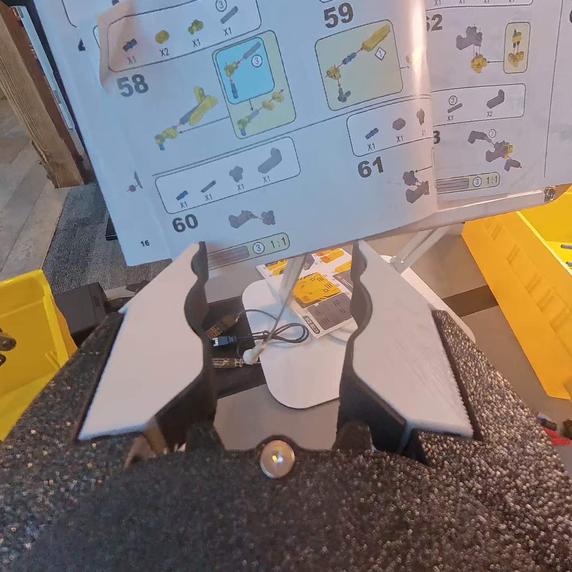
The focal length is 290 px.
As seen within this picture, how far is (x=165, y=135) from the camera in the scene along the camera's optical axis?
130 mm

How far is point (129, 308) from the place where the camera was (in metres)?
0.09

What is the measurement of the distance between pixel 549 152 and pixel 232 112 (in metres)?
0.21

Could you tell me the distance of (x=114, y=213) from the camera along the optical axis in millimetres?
143

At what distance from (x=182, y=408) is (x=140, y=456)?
0.44 inches

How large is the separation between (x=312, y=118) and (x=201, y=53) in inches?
2.15

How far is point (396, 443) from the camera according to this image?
6.8cm

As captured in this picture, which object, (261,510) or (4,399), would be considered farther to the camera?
(4,399)

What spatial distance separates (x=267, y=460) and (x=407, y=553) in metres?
0.02

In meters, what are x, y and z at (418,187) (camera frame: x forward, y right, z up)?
(0.146, 0.066, 0.050)

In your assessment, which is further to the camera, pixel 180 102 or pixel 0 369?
pixel 0 369

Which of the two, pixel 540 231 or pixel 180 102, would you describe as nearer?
pixel 180 102

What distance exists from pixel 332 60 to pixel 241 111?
4.6 cm

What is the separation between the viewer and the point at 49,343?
10.36 inches

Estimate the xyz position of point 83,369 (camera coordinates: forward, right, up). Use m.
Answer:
(0.073, -0.050, -0.020)

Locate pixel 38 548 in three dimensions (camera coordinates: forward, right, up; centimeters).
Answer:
(4.5, -3.6, -3.8)

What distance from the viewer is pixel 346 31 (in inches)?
4.83

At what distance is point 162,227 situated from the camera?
0.14m

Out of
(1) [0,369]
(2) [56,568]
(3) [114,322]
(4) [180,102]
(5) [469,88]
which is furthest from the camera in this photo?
(1) [0,369]

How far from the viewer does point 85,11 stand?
11.7 cm

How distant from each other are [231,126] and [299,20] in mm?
52

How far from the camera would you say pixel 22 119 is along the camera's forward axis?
168.0cm

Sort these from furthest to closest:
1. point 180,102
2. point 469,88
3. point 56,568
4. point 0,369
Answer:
point 0,369, point 469,88, point 180,102, point 56,568
